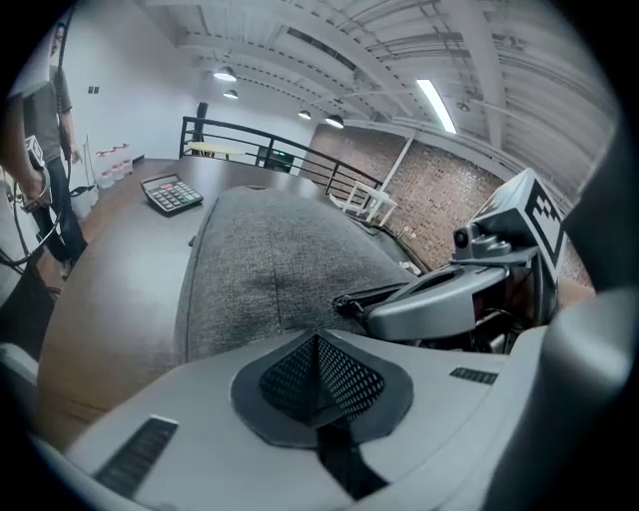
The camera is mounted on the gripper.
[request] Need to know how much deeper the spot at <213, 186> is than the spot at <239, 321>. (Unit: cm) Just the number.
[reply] 31.6
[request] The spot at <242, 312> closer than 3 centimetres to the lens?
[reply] no
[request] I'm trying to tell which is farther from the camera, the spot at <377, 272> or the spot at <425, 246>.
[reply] spot at <425, 246>
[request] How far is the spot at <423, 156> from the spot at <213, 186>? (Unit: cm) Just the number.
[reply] 439.5
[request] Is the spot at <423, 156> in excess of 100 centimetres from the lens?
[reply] yes
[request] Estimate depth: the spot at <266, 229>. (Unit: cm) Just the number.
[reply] 13.1
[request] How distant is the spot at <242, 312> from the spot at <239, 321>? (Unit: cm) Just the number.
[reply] 0.5
